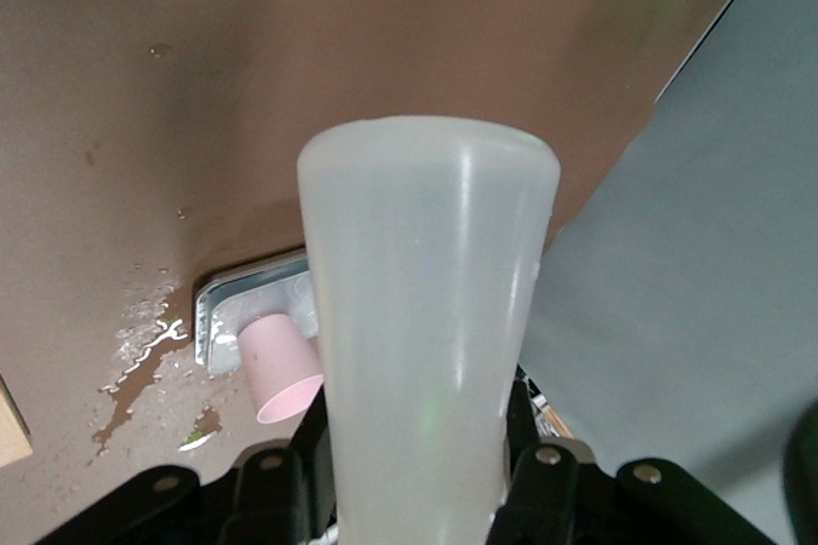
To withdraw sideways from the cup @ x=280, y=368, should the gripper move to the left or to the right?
right
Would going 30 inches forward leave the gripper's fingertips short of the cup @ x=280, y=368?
no
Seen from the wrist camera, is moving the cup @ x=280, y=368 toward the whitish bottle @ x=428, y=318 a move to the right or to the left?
right
